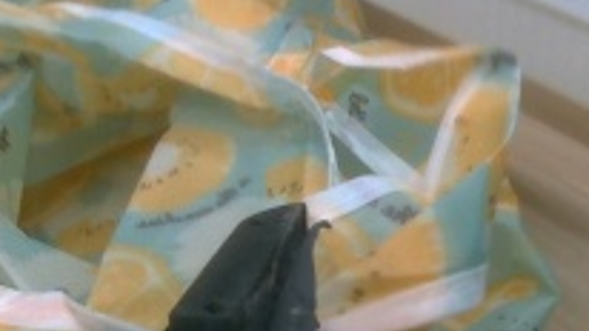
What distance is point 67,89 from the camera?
0.758ft

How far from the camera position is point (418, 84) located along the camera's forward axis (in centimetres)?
17.3

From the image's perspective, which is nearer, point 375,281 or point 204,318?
point 204,318

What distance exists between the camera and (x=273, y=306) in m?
0.07

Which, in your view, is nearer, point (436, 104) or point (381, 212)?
point (381, 212)

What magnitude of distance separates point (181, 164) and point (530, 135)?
15.3 cm

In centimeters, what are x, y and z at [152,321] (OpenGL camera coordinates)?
(-3.2, -3.6, -14.9)

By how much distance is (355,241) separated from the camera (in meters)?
0.11

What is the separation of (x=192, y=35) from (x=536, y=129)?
0.500 feet

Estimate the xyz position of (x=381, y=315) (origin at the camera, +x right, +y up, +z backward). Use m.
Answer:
(0.014, -0.024, -0.097)

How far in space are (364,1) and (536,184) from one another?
0.392 ft

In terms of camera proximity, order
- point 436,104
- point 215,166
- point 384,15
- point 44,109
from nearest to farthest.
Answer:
point 436,104, point 215,166, point 44,109, point 384,15

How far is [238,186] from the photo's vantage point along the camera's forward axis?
0.19 meters

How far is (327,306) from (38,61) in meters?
0.17

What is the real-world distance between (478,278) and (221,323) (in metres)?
0.06

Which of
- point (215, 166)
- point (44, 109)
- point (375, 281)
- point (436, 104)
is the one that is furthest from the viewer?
point (44, 109)

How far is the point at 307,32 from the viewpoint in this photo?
0.23m

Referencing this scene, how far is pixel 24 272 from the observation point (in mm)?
181

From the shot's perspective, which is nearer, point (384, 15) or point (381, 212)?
point (381, 212)

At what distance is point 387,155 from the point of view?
0.17 m

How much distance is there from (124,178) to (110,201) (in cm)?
1.0

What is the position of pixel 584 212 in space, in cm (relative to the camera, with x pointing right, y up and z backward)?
(11.4, -1.8, -22.9)

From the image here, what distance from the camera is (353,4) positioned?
256mm
